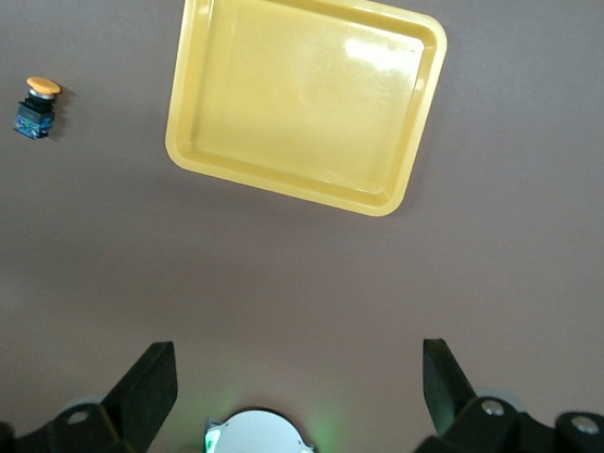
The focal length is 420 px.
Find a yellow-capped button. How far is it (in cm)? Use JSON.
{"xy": [43, 86], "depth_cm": 57.3}
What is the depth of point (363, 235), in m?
0.607
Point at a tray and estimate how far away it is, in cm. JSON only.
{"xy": [304, 86], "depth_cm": 56.4}
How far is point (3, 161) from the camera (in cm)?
62.7
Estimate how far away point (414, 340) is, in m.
0.640
